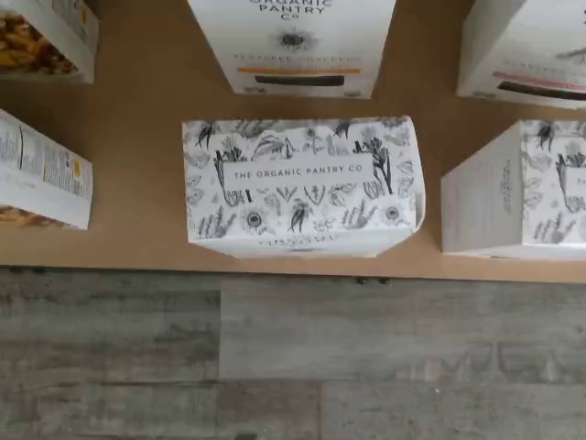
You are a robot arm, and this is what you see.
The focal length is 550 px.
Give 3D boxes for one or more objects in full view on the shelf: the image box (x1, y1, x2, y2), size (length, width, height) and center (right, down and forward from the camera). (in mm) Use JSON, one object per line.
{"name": "white patterned cardboard box", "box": [183, 116, 425, 258], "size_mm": [122, 65, 192], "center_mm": [8, -8, 371]}

